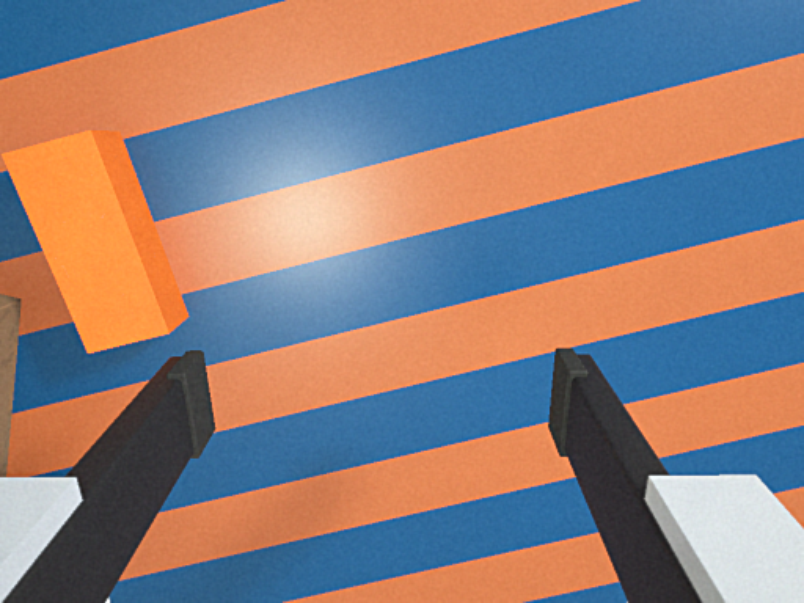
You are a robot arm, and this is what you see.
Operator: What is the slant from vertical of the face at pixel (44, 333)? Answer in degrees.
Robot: 90
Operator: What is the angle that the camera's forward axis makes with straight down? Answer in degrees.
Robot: 16
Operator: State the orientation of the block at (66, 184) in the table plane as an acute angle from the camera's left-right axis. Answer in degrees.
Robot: 76
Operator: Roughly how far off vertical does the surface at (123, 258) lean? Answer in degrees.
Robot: 90
